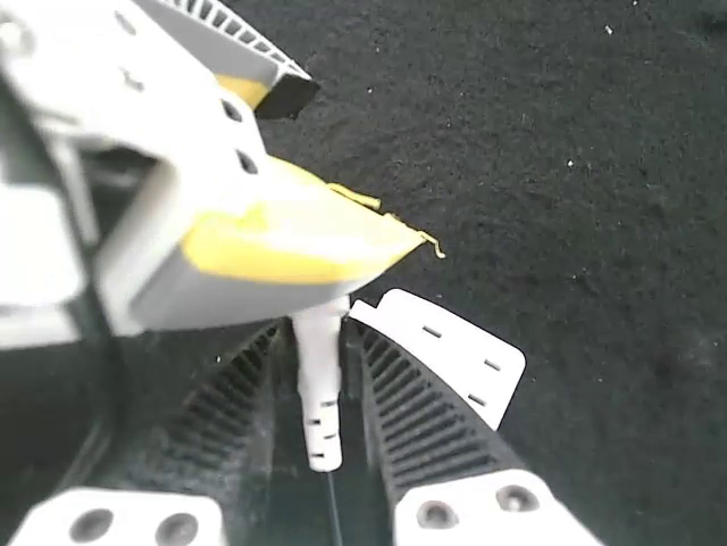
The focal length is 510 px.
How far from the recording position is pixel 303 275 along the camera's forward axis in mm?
85

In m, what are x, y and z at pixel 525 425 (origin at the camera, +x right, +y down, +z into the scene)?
(0.056, 0.054, 0.174)

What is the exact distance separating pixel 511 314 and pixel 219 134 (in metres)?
0.139

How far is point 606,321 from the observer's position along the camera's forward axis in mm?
185

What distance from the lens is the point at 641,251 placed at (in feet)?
0.630

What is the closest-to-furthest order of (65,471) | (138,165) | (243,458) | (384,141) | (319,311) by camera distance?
(138,165)
(243,458)
(319,311)
(65,471)
(384,141)

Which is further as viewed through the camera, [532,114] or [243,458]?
[532,114]

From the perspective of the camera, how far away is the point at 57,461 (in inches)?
6.21

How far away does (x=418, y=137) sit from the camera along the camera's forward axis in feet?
0.634

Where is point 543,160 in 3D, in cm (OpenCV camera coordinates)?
(7.1, -4.0, 19.6)

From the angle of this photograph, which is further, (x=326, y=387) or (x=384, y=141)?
(x=384, y=141)

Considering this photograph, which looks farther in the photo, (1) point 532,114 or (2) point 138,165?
(1) point 532,114

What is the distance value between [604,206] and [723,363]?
70 millimetres

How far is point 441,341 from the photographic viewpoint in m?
0.160

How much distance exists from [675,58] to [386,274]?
0.502 ft

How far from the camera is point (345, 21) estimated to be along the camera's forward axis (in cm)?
20.0

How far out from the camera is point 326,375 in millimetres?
122

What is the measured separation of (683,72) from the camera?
0.212 meters

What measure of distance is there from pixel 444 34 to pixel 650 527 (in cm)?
19.0

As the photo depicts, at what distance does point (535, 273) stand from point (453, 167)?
49mm

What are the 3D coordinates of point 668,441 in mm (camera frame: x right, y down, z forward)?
(107, 60, 178)

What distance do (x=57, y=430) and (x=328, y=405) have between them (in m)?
0.094

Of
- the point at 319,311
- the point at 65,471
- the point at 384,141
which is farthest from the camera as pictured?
the point at 384,141
